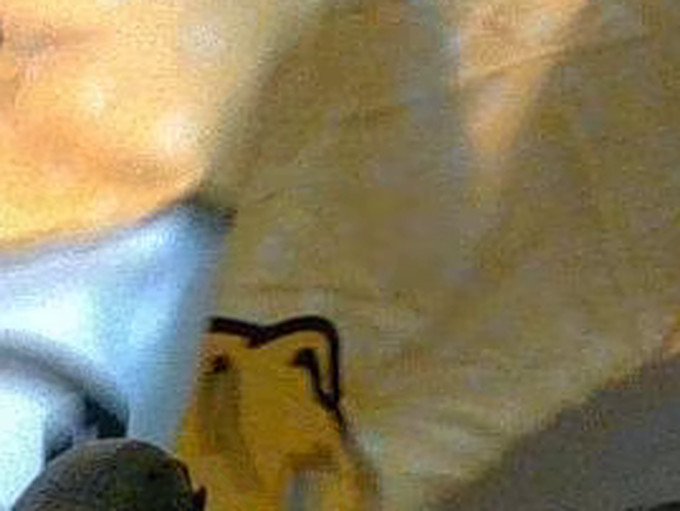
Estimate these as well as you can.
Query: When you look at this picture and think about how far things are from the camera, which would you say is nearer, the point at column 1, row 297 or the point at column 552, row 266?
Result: The point at column 1, row 297
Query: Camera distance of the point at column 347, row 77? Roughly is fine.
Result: 35 centimetres
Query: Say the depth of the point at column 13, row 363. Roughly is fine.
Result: 21 centimetres
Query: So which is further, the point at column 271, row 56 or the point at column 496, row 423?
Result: The point at column 496, row 423
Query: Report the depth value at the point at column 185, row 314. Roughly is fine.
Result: 22 centimetres
